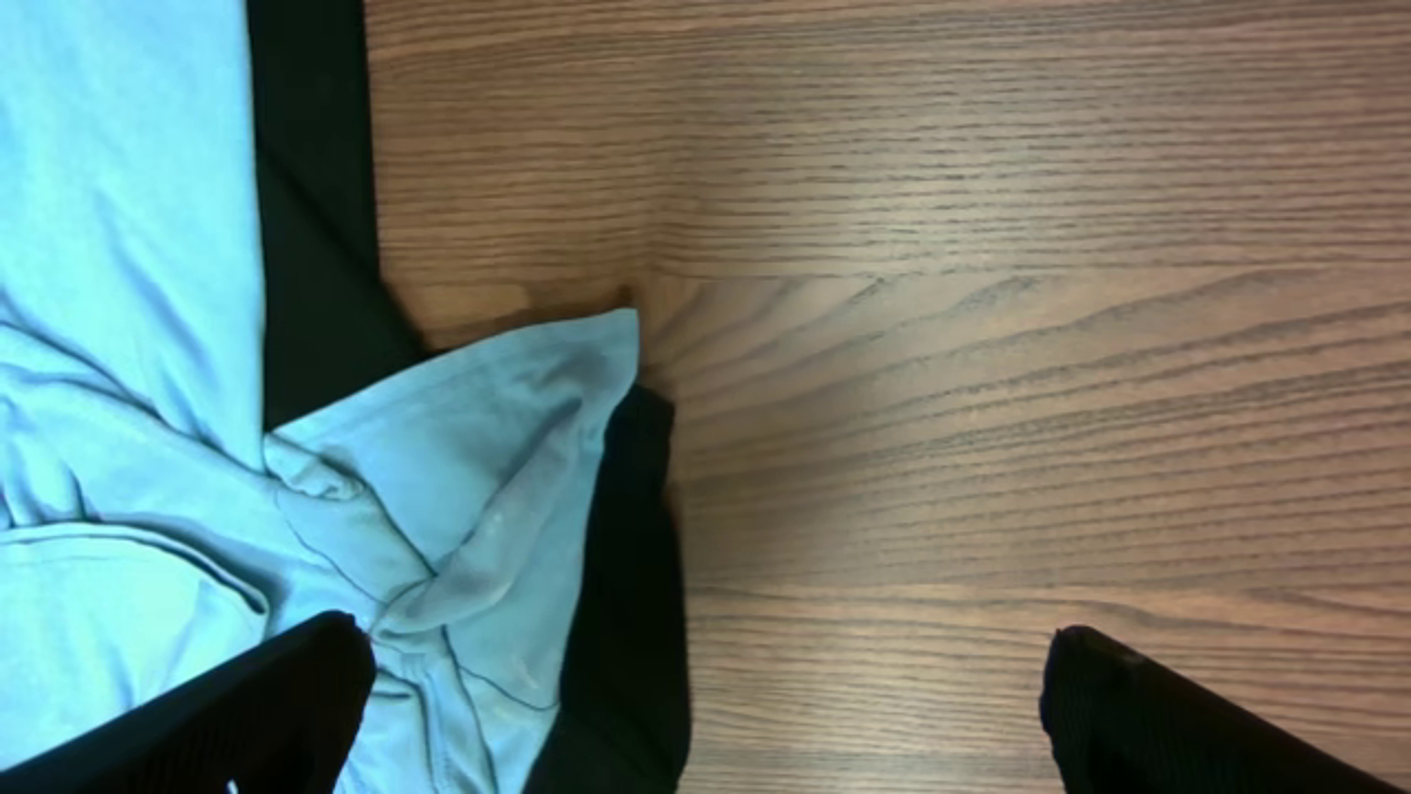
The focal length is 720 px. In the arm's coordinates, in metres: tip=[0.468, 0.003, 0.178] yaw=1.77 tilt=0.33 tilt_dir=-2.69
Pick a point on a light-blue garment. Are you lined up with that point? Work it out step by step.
Light-blue garment: pixel (199, 530)
Spot straight below the gripper: (745, 422)
Gap right in the image ≈ -0.215 m
Gap up in the image ≈ -0.046 m
Image right, in the arm's axes = (cos(yaw), sin(yaw)) = (cos(1.77), sin(1.77)) = (-0.198, 0.980)
Image up, in the arm's axes = (-sin(yaw), cos(yaw)) = (-0.980, -0.198)
Move = gap right · image right + gap up · image up = -0.215 · (-0.198, 0.980) + (-0.046) · (-0.980, -0.198) = (0.088, -0.202) m
New position = tip + move = (0.468, 0.003) + (0.088, -0.202) = (0.556, -0.199) m
Distance to move = √(0.088² + (-0.202)²) = 0.220 m
Lined up (within 0.02 m)? 0.220 ≥ 0.02, so no
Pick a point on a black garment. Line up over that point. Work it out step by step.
Black garment: pixel (340, 338)
Spot straight below the gripper: (745, 422)
Gap right in the image ≈ -0.151 m
Gap up in the image ≈ 0.030 m
Image right, in the arm's axes = (cos(yaw), sin(yaw)) = (cos(1.77), sin(1.77)) = (-0.198, 0.980)
Image up, in the arm's axes = (-sin(yaw), cos(yaw)) = (-0.980, -0.198)
Move = gap right · image right + gap up · image up = -0.151 · (-0.198, 0.980) + 0.030 · (-0.980, -0.198) = (0.000, -0.154) m
New position = tip + move = (0.468, 0.003) + (0.000, -0.154) = (0.468, -0.151) m
Distance to move = √(0.000² + (-0.154)²) = 0.154 m
Lined up before the move (within 0.02 m)? 0.154 ≥ 0.02, so no
